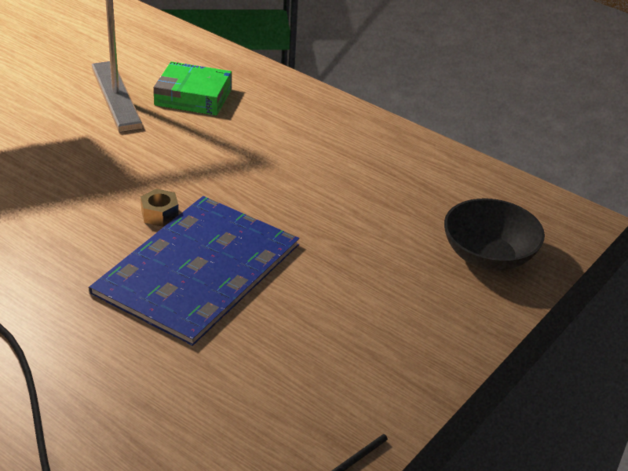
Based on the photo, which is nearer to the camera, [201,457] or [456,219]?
[201,457]

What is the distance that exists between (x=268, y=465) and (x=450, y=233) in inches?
14.26

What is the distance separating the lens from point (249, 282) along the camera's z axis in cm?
107.4

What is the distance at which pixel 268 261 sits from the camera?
3.615 feet

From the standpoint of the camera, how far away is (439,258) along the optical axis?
3.730ft

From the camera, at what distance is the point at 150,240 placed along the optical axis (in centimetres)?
111.8

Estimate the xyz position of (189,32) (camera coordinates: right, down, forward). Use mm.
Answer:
(-179, -291, 1506)

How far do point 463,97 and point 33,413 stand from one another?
2335mm

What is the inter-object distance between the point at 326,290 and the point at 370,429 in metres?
0.189

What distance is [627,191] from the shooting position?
275.6 centimetres

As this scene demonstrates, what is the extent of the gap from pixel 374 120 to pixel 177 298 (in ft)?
1.392

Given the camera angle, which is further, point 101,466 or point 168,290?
point 168,290

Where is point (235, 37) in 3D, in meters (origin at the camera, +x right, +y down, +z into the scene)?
(-0.213, -0.535, 2.830)

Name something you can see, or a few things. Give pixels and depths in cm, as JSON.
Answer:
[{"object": "bowl", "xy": [493, 233], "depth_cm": 116.7}, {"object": "box", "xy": [193, 88], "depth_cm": 133.2}]

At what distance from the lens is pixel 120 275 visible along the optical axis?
1072 mm

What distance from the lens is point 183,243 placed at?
1.117 metres

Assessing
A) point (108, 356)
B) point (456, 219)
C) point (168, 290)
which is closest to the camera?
point (108, 356)

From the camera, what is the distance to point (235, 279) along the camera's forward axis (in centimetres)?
107.7
